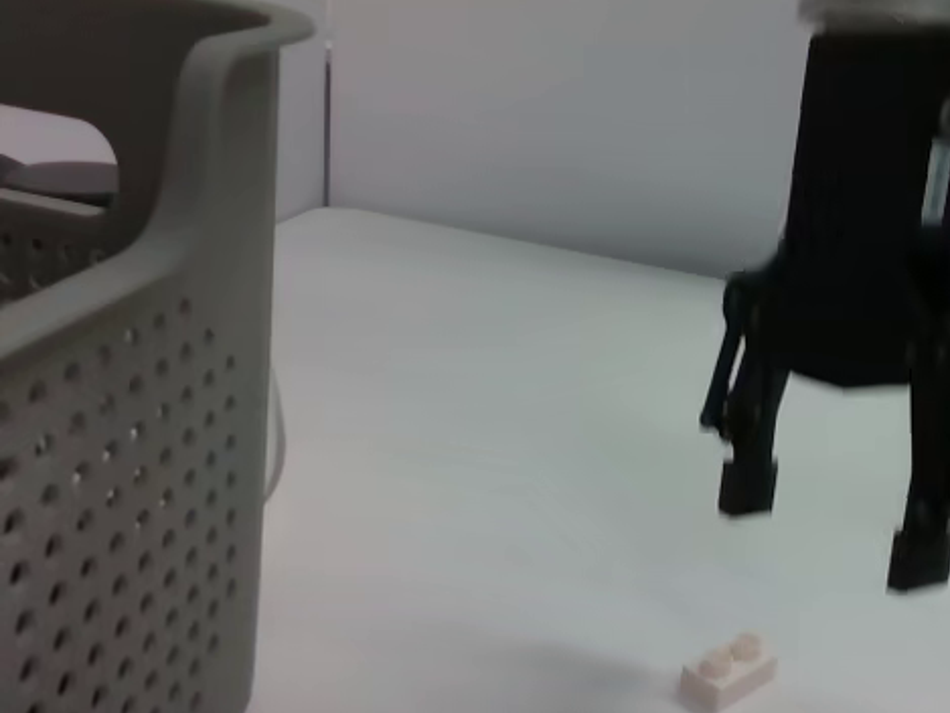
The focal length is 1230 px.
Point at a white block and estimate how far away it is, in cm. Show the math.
Location: (728, 675)
Edge pixels: (683, 699), (765, 650)
Size in pixels = √((765 - 683)² + (699 - 650)²) = 96 px
Real size ≈ 3.1 cm
Depth = focal length · real size / size in pixels = 1230 · 3.1 / 96 = 39.7 cm
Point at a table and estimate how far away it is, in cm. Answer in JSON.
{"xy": [509, 442], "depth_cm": 55.0}
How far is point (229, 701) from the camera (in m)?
0.33
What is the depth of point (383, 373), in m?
0.60
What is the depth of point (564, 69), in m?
0.80
